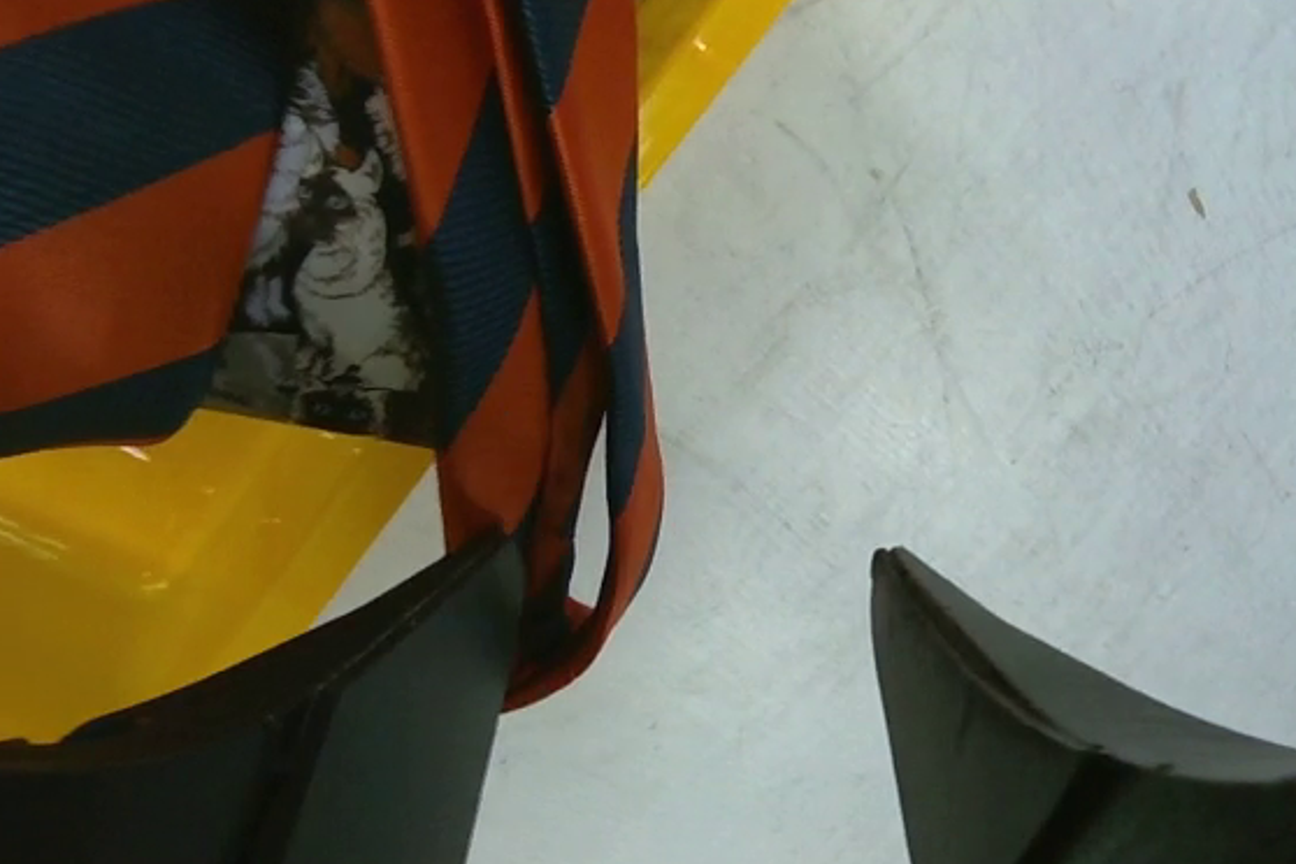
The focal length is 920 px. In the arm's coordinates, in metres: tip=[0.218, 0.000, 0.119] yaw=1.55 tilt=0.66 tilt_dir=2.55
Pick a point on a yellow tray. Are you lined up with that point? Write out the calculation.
Yellow tray: at (147, 570)
Spot straight below the gripper: (554, 398)
Error right in the image ≈ -0.100 m
Error up in the image ≈ -0.032 m
Image right, in the arm's axes = (cos(yaw), sin(yaw)) = (cos(1.55), sin(1.55)) = (0.021, 1.000)
Image up, in the arm's axes = (-sin(yaw), cos(yaw)) = (-1.000, 0.021)
Move = error right × image right + error up × image up = -0.100 × (0.021, 1.000) + (-0.032) × (-1.000, 0.021) = (0.030, -0.101) m
Goal = tip + move = (0.218, 0.000) + (0.030, -0.101) = (0.248, -0.101) m
Distance to move = √(0.030² + (-0.101)²) = 0.105 m
Lined up (within 0.02 m)? 0.105 ≥ 0.02, so no
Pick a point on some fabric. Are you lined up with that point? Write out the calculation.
Fabric: at (147, 17)
Spot straight below the gripper: (554, 398)
Error right in the image ≈ -0.066 m
Error up in the image ≈ 0.080 m
Image right, in the arm's axes = (cos(yaw), sin(yaw)) = (cos(1.55), sin(1.55)) = (0.021, 1.000)
Image up, in the arm's axes = (-sin(yaw), cos(yaw)) = (-1.000, 0.021)
Move = error right × image right + error up × image up = -0.066 × (0.021, 1.000) + 0.080 × (-1.000, 0.021) = (-0.081, -0.064) m
Goal = tip + move = (0.218, 0.000) + (-0.081, -0.064) = (0.137, -0.064) m
Distance to move = √((-0.081)² + (-0.064)²) = 0.103 m
Lined up (within 0.02 m)? 0.103 ≥ 0.02, so no
